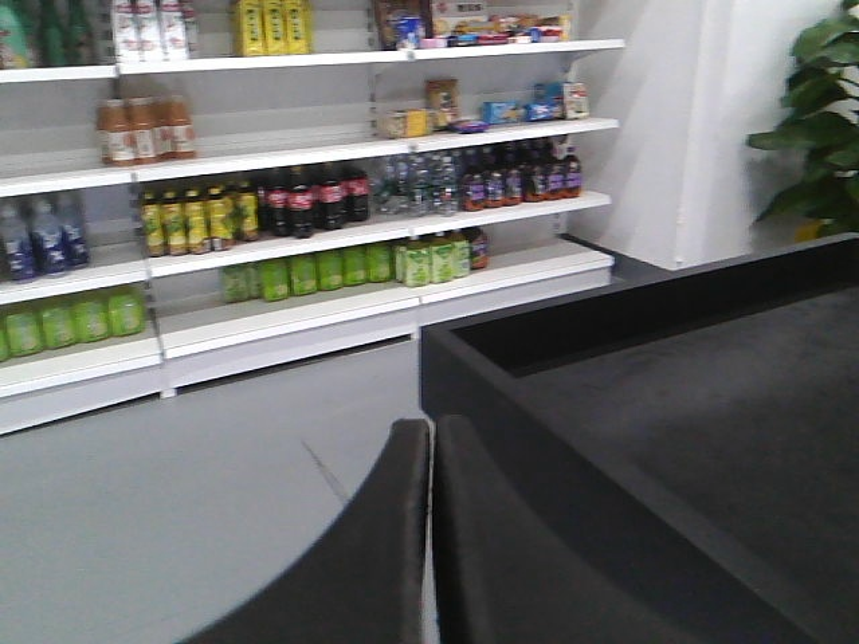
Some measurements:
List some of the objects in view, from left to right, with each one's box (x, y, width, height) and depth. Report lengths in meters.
1. white shelf: [0, 243, 148, 63], 2.148 m
2. white shelf: [0, 327, 161, 71], 2.046 m
3. white shelf: [0, 64, 117, 21], 1.894 m
4. green beverage can: [4, 307, 40, 50], 2.086 m
5. clear water bottle: [31, 197, 36, 78], 2.001 m
6. green beverage can: [39, 298, 39, 51], 2.121 m
7. clear water bottle: [56, 192, 34, 75], 2.108 m
8. green beverage can: [72, 291, 38, 51], 2.169 m
9. green beverage can: [107, 287, 38, 50], 2.208 m
10. white shelf: [158, 283, 261, 77], 2.314 m
11. green beverage can: [220, 266, 30, 37], 2.475 m
12. green beverage can: [258, 259, 32, 43], 2.451 m
13. dark soda bottle: [286, 166, 28, 73], 2.303 m
14. green beverage can: [290, 254, 28, 41], 2.495 m
15. green beverage can: [315, 250, 29, 41], 2.531 m
16. green beverage can: [344, 246, 24, 40], 2.567 m
17. green beverage can: [366, 241, 27, 42], 2.604 m
18. white shelf: [409, 39, 216, 21], 2.486 m
19. green plant: [748, 0, 111, 236], 2.376 m

